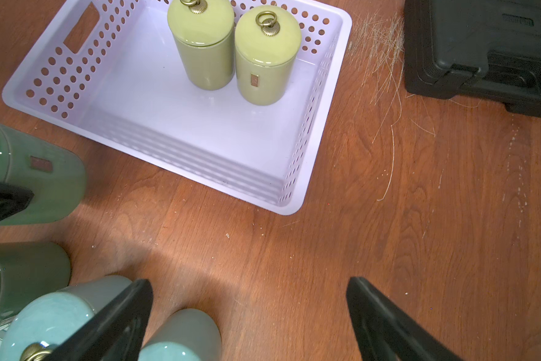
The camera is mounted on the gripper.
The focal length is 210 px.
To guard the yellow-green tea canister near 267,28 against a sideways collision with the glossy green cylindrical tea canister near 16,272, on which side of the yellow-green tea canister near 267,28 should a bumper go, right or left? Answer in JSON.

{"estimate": "left"}

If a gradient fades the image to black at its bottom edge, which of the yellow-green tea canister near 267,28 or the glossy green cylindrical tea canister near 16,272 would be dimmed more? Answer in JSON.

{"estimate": "the glossy green cylindrical tea canister"}

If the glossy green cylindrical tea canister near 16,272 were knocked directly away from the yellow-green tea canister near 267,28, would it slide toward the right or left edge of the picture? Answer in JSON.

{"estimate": "left"}

